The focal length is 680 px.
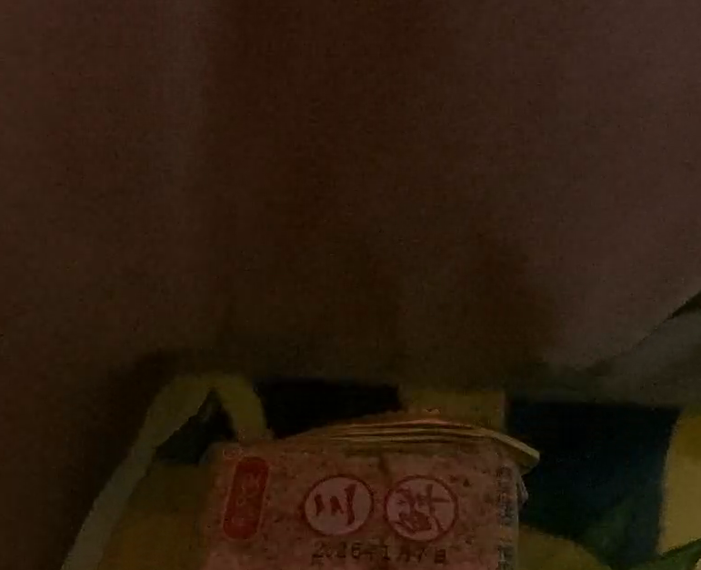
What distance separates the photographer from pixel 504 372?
32.6 cm

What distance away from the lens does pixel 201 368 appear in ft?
1.098

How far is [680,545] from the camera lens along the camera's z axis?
26.2 centimetres

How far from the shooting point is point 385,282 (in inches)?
12.03

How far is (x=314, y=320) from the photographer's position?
1.085ft

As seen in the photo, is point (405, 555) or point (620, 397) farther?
point (620, 397)

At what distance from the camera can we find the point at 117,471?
0.915ft

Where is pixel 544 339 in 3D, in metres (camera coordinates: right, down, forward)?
(0.089, 0.023, 0.302)

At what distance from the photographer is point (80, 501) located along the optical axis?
252mm

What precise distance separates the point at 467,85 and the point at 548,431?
174 millimetres

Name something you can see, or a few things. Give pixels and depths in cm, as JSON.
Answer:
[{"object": "large pink curtain", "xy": [53, 126], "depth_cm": 22.5}]

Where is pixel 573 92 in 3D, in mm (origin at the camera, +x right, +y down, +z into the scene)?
(79, -72, 229)

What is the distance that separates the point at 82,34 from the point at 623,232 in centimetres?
21.4

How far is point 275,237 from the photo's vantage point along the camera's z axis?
30.4 cm

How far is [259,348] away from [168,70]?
154 mm

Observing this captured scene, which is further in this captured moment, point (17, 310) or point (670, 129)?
point (17, 310)

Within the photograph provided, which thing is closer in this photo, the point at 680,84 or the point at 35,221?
the point at 680,84
